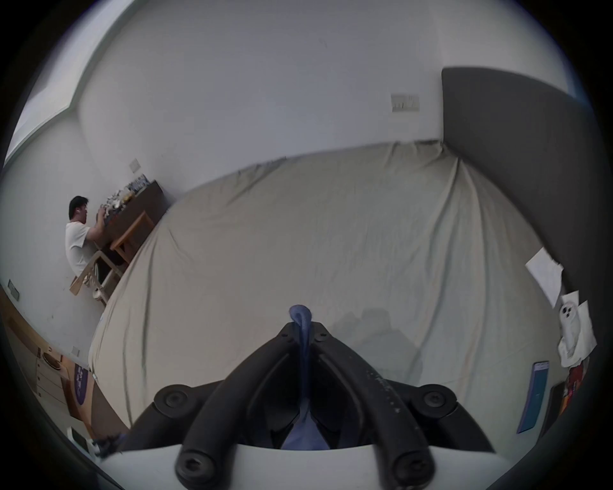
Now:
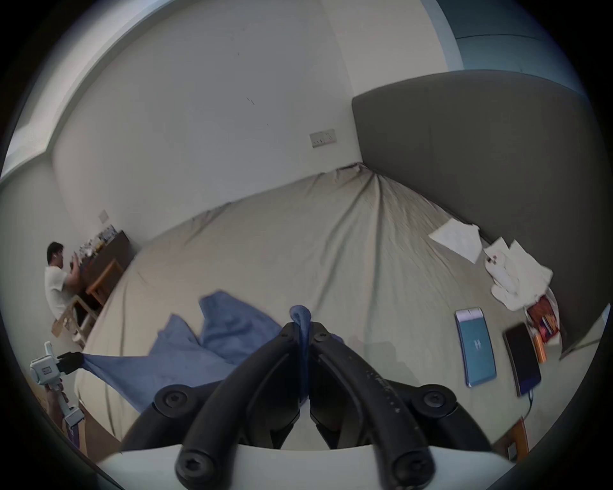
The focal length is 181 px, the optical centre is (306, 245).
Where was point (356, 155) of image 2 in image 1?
[437, 131]
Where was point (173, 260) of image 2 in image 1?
[214, 222]
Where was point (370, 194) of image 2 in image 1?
[464, 187]
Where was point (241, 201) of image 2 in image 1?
[299, 158]
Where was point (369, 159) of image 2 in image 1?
[453, 139]
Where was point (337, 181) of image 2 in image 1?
[419, 158]
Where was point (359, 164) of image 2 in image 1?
[440, 143]
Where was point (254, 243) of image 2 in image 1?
[328, 218]
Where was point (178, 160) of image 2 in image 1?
[226, 105]
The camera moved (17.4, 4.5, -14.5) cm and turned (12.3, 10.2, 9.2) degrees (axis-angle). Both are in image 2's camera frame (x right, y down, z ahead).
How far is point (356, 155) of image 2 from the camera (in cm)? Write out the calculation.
Match in image 1: (437, 131)
Lens distortion: too large to triangulate
Estimated depth ~ 120.4 cm
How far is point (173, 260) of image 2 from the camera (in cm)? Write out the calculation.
Match in image 1: (214, 222)
Lens distortion: too large to triangulate
Estimated depth ~ 79.8 cm
